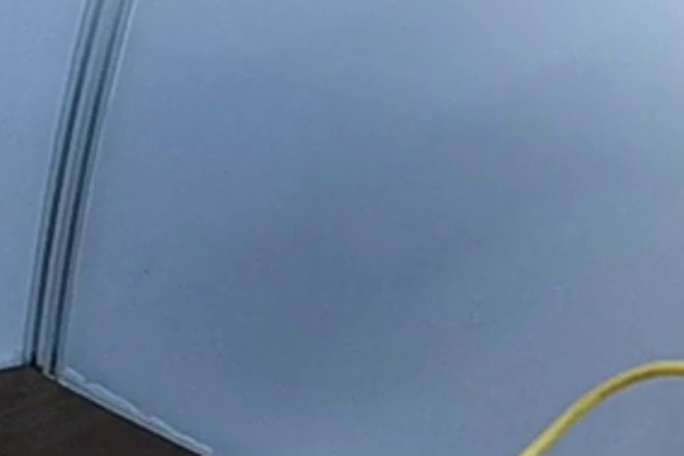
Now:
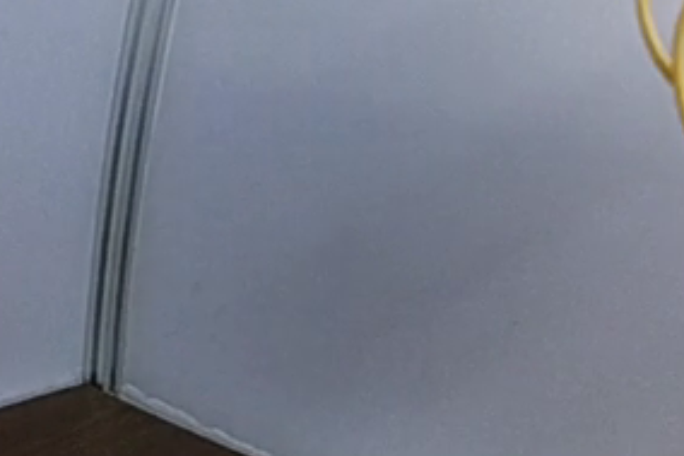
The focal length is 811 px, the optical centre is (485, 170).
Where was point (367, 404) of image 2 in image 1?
[314, 402]
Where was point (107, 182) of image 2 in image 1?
[58, 156]
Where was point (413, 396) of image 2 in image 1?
[362, 397]
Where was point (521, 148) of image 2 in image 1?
[489, 146]
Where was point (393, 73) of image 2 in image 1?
[361, 61]
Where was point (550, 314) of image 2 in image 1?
[509, 320]
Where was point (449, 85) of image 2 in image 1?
[418, 77]
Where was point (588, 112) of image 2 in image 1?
[561, 113]
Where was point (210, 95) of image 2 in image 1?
[171, 73]
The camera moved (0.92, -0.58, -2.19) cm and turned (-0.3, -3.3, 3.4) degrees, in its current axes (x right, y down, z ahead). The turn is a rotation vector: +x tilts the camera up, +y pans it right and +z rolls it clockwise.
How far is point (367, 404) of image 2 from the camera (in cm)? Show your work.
Match in image 1: (314, 402)
Lens distortion: too large to triangulate
Estimated depth: about 67.1 cm
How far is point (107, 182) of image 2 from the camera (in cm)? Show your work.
Match in image 1: (58, 156)
Lens distortion: too large to triangulate
Estimated depth: about 73.2 cm
